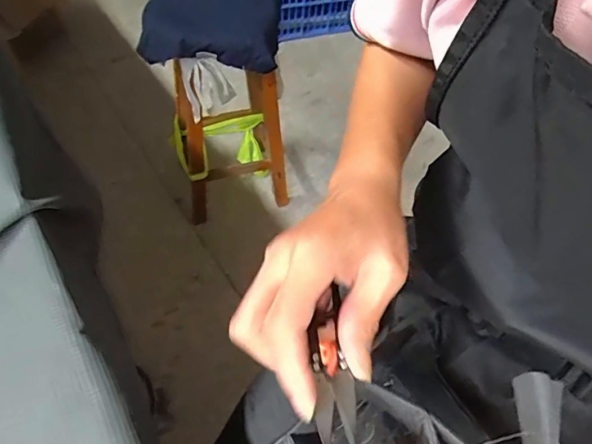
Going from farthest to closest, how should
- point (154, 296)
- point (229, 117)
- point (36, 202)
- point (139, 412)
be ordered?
point (229, 117) > point (154, 296) > point (139, 412) > point (36, 202)

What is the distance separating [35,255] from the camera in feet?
1.112

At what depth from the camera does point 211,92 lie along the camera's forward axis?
0.950m

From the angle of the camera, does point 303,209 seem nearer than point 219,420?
No

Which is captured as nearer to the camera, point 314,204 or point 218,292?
point 218,292

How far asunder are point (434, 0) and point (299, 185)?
1.214 meters

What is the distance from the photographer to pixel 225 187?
147.3cm

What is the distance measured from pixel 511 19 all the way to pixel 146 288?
113.3 centimetres

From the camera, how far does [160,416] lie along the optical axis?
1.045m

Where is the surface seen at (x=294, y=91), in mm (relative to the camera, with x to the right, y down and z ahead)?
(-10, -517, 1730)

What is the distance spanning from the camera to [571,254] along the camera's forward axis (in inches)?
7.52

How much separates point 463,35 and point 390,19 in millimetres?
105

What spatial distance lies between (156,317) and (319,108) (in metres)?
0.965

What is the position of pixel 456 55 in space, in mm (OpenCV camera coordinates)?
(74, -77, 204)

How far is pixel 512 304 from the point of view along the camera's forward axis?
250 millimetres

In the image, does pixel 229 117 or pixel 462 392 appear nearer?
pixel 462 392

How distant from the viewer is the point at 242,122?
52.66 inches

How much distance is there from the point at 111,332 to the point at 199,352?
0.223 metres

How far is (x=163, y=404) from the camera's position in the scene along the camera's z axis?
41.71 inches

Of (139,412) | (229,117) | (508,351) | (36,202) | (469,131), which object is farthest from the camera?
(229,117)

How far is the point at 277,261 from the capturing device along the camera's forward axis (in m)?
0.217

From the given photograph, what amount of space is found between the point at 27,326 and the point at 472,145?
0.333 metres

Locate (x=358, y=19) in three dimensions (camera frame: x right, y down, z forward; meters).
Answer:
(0.047, -0.154, 0.333)
